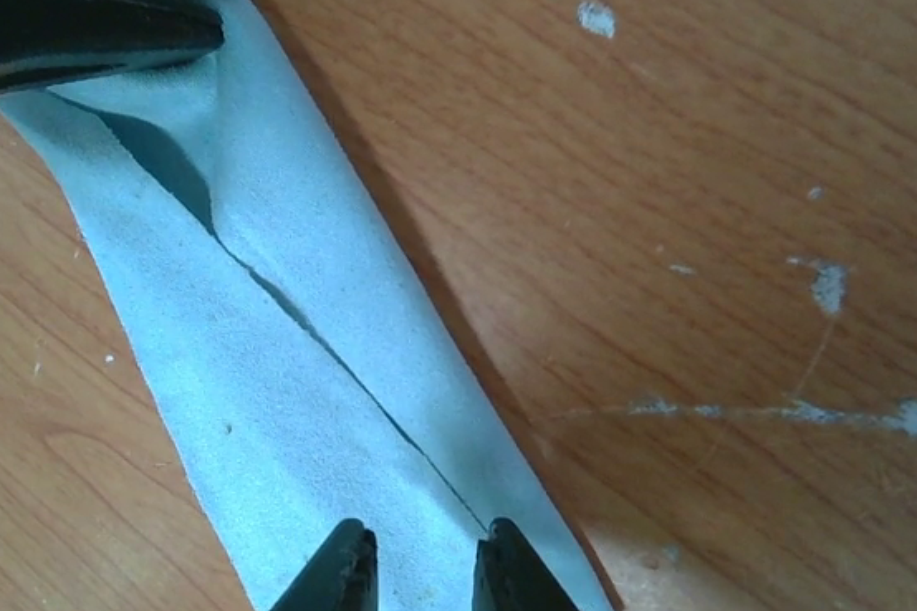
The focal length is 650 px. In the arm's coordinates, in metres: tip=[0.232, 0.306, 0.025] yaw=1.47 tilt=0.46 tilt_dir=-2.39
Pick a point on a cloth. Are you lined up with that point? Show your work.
Cloth: pixel (320, 399)
Going straight down, the gripper lands at: (456, 490)
Offset right in the picture ≈ -0.024 m
Offset up in the picture ≈ 0.014 m
Picture right, in the arm's axes = (cos(yaw), sin(yaw)) = (cos(1.47), sin(1.47)) = (0.101, 0.995)
Picture up, in the arm's axes = (-sin(yaw), cos(yaw)) = (-0.995, 0.101)
Move = offset right × picture right + offset up × picture up = -0.024 × (0.101, 0.995) + 0.014 × (-0.995, 0.101) = (-0.016, -0.022) m
New position = tip + move = (0.232, 0.306) + (-0.016, -0.022) = (0.216, 0.284) m
Length of the move = √((-0.016)² + (-0.022)²) = 0.027 m
Lined up (within 0.02 m)? 0.027 ≥ 0.02, so no
